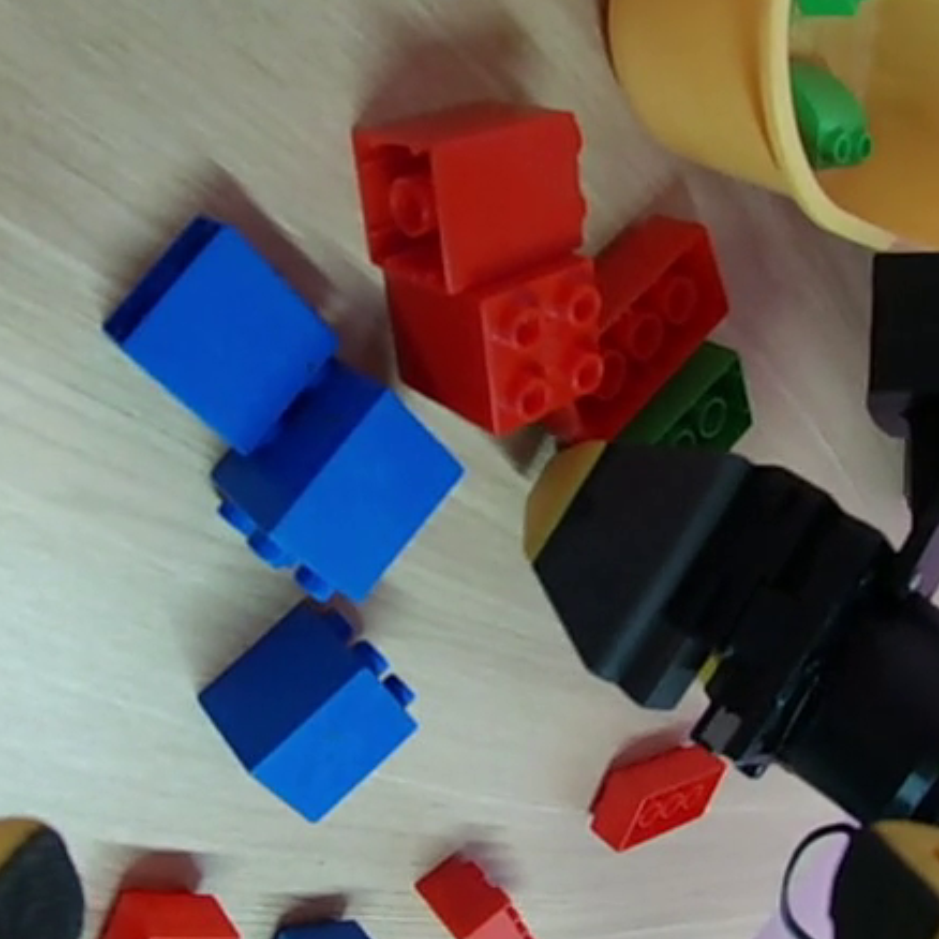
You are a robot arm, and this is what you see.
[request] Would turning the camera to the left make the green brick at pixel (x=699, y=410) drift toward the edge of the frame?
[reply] yes
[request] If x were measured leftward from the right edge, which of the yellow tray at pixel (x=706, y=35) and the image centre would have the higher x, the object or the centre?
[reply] the centre
